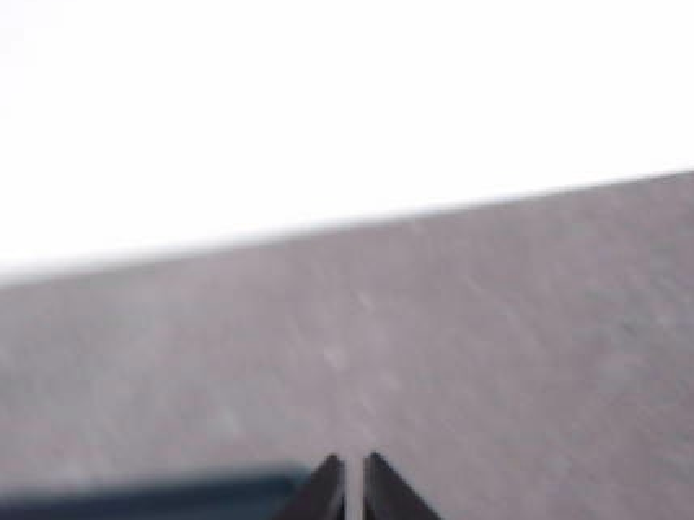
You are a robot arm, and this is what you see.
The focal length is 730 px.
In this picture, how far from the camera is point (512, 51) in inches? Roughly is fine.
27

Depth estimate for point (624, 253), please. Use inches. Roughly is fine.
22

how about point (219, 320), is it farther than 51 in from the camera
no

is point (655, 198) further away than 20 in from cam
yes

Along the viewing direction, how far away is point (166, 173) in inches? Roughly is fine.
29

